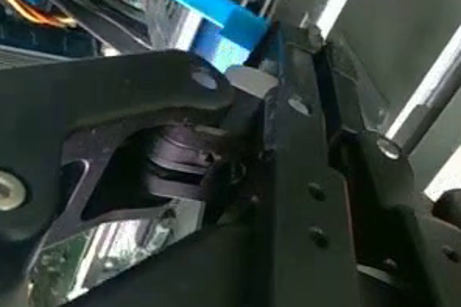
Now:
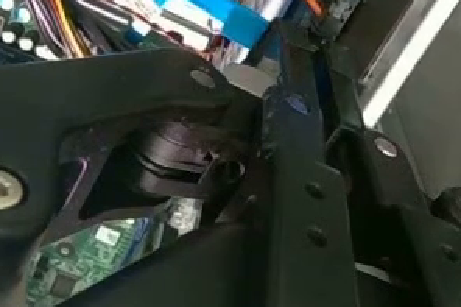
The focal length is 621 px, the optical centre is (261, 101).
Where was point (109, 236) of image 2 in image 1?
hidden
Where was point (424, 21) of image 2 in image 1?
out of view
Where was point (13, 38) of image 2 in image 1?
out of view
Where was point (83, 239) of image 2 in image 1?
hidden
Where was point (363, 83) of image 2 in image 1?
out of view
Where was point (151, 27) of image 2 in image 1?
out of view
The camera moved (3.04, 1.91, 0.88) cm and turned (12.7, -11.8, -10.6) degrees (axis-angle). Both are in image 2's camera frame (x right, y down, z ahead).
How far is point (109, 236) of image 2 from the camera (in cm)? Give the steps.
Match in image 1: hidden, so can't triangulate
Estimated depth ≈ 38.1 cm
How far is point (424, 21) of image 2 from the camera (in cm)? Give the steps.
Match in image 1: out of view, so can't triangulate
Estimated depth ≈ 16.5 cm
